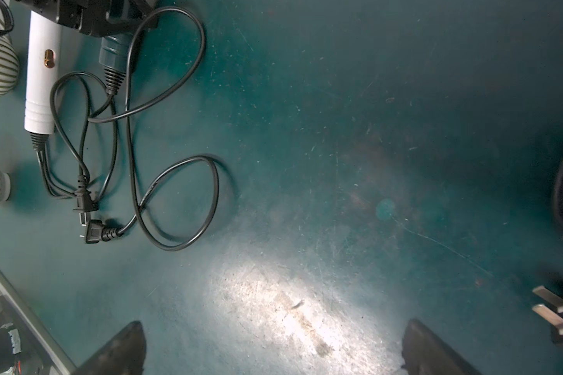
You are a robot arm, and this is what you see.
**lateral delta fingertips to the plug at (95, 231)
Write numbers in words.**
left twenty-two centimetres

